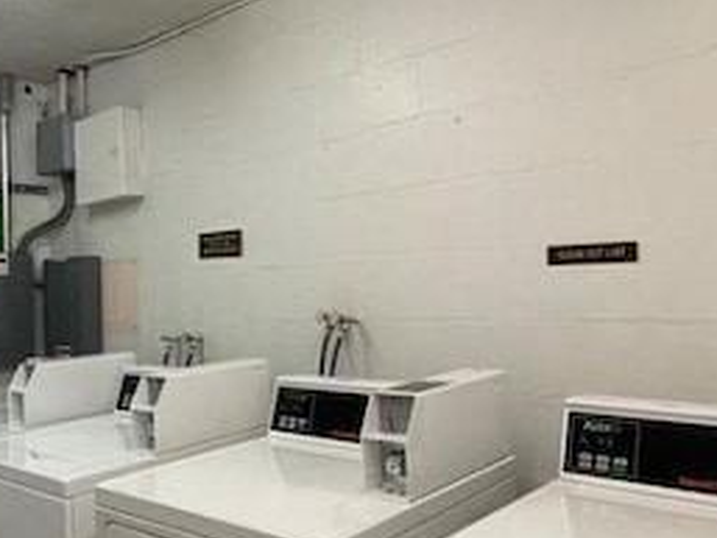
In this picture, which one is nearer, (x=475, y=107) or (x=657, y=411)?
(x=657, y=411)

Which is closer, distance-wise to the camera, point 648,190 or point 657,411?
point 657,411

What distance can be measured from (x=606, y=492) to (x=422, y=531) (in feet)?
1.32

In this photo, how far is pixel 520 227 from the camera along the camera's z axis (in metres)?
2.13

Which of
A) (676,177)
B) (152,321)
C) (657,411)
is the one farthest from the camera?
(152,321)

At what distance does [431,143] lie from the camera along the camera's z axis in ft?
7.55

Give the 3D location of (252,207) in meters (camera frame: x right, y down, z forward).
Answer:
(-0.43, -0.25, 2.81)

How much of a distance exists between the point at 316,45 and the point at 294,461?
1.50 m

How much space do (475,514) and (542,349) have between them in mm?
534

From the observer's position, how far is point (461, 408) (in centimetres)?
179

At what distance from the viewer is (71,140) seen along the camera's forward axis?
140 inches

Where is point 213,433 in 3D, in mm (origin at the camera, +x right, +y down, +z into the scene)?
(-468, 519, 2240)

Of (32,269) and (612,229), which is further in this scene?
(32,269)

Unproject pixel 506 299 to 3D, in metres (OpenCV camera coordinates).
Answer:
(0.43, 0.09, 2.16)

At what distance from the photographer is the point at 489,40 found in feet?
7.13

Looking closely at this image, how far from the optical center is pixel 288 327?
106 inches

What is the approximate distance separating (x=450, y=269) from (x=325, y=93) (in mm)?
814

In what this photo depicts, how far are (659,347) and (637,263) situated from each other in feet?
0.73

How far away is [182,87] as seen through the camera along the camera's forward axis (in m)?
3.07

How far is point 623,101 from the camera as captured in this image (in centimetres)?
195

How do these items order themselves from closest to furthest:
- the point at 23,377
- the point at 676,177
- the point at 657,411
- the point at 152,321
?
the point at 657,411 < the point at 676,177 < the point at 23,377 < the point at 152,321

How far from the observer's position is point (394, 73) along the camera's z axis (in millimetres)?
2386

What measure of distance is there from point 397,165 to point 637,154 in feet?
2.49
